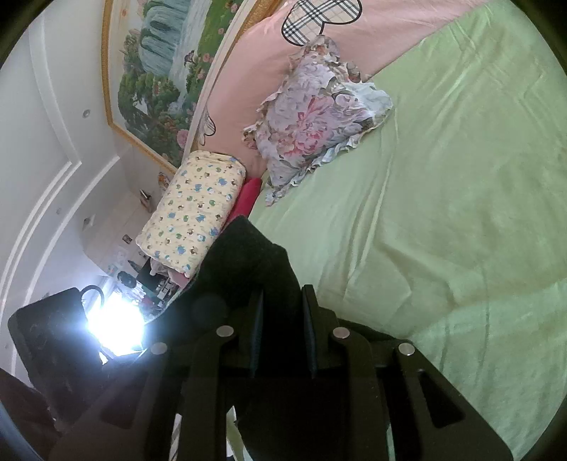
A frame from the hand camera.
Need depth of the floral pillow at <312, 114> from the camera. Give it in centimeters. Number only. 42.4
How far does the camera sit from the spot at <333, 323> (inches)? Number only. 3.3
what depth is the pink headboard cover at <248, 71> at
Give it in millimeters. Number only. 489
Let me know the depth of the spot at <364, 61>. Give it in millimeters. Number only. 345
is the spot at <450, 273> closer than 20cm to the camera Yes.
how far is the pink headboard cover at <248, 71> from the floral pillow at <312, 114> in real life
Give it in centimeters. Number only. 26.3
